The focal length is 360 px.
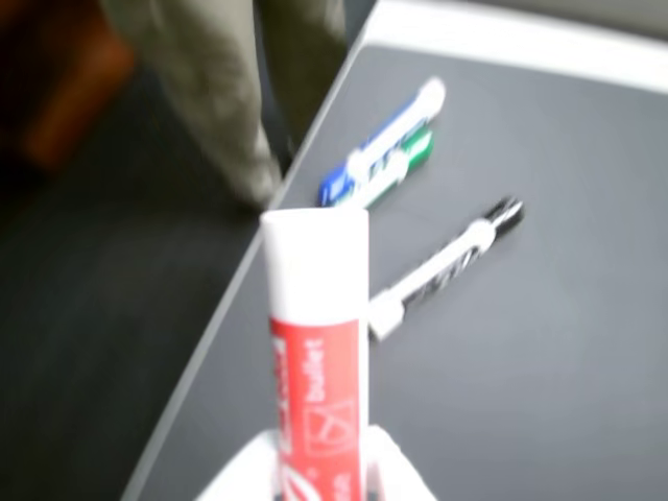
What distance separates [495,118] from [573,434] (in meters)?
0.199

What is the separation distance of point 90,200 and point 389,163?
2.416 ft

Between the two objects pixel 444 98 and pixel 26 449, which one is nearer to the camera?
pixel 444 98

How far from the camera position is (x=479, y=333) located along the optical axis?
0.671 ft

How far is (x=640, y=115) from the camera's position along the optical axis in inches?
9.52

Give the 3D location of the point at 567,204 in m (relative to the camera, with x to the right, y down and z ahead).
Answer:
(0.146, -0.032, 0.226)

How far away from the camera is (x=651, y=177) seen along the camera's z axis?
0.225 meters

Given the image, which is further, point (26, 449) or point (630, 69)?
point (26, 449)

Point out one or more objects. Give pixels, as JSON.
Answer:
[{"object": "red marker", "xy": [316, 344]}]

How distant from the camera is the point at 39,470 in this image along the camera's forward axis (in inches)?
21.36

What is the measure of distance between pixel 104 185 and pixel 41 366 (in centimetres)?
36.4

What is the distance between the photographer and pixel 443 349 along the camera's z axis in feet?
0.666

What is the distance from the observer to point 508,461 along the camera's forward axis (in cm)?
17.8

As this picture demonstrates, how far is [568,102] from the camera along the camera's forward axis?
25.2cm

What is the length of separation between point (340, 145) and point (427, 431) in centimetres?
19.0

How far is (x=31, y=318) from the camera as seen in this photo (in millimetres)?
651

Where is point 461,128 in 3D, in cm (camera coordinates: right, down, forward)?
(9.1, -8.8, 25.4)

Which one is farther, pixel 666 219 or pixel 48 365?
pixel 48 365
